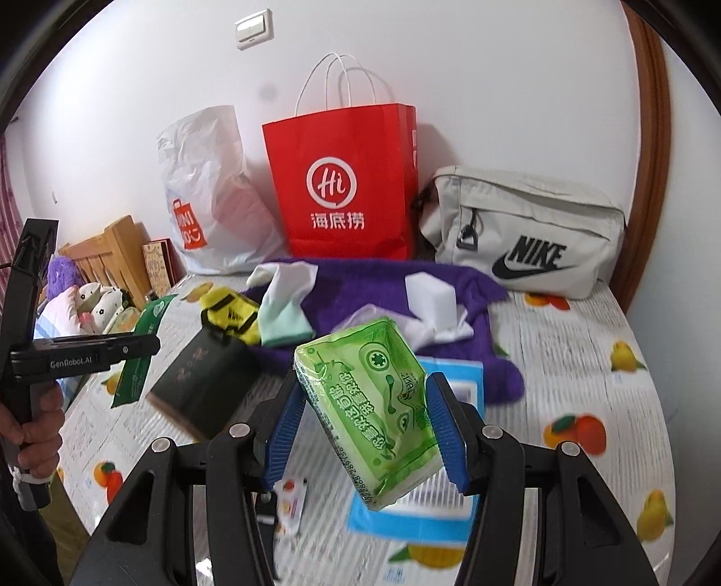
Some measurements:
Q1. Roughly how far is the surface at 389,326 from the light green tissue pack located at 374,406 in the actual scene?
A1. around 3.7 centimetres

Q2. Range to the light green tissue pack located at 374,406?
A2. around 10.2 centimetres

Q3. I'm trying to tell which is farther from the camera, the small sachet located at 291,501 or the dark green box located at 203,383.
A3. the dark green box

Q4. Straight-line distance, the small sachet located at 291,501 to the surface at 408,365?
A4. around 19.0 centimetres

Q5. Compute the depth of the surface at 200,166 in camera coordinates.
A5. around 36.1 centimetres

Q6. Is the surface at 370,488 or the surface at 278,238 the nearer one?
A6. the surface at 370,488

